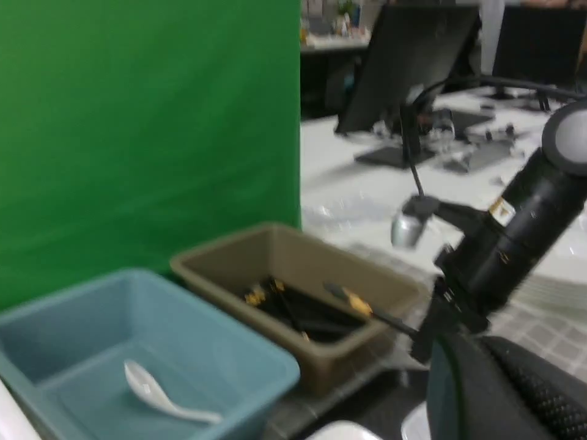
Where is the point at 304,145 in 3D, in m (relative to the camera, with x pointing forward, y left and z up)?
(1.764, -0.036, 0.239)

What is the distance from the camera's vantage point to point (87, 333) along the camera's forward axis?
0.686 m

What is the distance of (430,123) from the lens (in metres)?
1.880

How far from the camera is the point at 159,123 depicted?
71.6 cm

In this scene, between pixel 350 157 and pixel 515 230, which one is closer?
pixel 515 230

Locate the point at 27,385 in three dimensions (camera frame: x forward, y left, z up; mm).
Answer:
(522, 256, -160)

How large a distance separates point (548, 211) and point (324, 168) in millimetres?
1114

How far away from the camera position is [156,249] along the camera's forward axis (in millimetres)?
771

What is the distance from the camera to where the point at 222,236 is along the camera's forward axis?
861mm

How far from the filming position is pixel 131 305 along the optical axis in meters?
0.729

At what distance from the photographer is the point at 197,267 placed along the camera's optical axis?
798mm

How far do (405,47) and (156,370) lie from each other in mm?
1150

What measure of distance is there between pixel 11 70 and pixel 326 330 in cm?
50.7

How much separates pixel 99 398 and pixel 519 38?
2726 millimetres

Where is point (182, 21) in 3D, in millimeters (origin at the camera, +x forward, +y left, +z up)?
(697, 140, 251)

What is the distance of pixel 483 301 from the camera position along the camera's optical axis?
18.62 inches

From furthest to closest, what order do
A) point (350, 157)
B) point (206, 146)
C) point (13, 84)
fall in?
point (350, 157), point (206, 146), point (13, 84)

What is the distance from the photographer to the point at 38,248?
638 mm

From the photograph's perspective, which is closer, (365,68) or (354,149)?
(365,68)

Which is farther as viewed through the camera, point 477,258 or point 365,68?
point 365,68

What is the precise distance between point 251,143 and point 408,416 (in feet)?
1.470

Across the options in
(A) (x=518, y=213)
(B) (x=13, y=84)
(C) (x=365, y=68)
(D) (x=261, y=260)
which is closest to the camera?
(A) (x=518, y=213)

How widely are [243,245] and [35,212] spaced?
0.326 m
